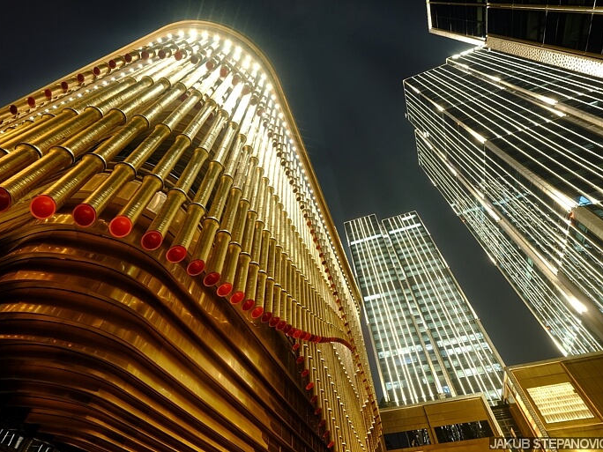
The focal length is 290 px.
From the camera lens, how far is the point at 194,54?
6.61 meters

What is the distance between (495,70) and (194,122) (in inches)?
2870

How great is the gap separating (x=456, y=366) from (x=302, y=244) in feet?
249

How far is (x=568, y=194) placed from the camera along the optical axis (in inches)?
1246

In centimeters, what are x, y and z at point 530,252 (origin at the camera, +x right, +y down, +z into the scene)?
(3994, 462, 5084)

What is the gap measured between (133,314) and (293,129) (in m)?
9.37

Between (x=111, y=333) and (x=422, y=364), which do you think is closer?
(x=111, y=333)

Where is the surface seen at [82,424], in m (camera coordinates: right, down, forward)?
(-2.36, 2.13, 3.07)

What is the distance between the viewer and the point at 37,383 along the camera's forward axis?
2868mm

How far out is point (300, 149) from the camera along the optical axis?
37.3ft

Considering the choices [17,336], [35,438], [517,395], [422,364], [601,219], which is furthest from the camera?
[422,364]

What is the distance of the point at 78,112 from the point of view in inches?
119

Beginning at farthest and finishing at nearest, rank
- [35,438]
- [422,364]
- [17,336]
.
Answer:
[422,364] → [35,438] → [17,336]

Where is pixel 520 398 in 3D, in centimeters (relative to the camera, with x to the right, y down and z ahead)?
(1194, 943, 1587)

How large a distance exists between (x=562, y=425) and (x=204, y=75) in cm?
2054

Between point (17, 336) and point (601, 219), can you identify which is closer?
point (17, 336)

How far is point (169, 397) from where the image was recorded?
128 inches

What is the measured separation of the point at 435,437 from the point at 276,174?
17877mm

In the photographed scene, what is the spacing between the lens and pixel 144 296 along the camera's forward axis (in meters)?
3.25

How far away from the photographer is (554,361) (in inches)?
619

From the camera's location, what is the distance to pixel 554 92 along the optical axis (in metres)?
43.3

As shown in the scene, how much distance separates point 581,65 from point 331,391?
22.4 metres

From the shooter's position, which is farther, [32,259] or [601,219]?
[601,219]
